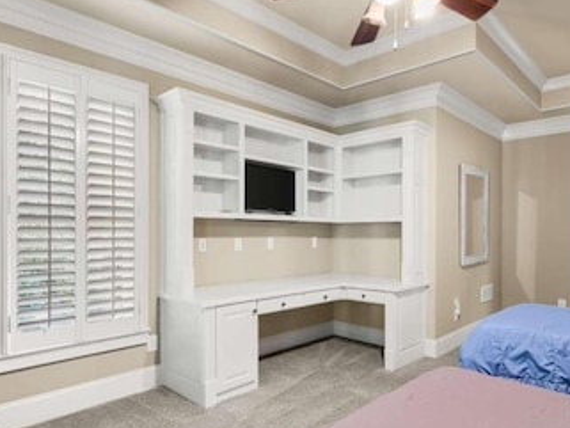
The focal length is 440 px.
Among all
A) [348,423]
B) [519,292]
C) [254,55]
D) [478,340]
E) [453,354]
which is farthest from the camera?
[519,292]

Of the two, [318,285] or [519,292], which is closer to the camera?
[318,285]

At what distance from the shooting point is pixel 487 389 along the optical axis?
162 cm

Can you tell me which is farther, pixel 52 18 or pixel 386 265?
pixel 386 265

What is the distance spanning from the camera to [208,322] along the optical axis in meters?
2.92

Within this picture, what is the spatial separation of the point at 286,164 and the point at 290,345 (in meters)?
1.76

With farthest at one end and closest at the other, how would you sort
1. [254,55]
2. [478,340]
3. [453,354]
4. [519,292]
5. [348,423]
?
[519,292] → [453,354] → [254,55] → [478,340] → [348,423]

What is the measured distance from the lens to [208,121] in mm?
3678

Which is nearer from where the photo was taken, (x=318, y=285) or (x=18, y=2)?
(x=18, y=2)

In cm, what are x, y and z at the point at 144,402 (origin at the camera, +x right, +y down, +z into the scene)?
(-94, 129, 299)

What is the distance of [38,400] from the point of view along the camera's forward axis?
8.84 ft

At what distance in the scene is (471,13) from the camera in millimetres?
2446

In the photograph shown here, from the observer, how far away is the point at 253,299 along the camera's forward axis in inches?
124

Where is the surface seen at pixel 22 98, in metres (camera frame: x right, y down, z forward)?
(-1.54, -0.67, 2.70)

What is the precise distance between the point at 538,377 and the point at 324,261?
2746 millimetres

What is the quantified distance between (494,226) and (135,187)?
13.6 ft

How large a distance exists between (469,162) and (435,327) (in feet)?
6.01

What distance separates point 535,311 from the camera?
8.78 ft

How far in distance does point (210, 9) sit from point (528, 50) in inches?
110

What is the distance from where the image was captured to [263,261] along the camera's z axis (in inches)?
163

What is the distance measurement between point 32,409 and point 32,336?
44cm

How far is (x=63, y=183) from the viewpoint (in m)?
2.82

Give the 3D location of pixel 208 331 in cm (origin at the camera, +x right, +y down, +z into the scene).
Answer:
(-50, 79, 292)
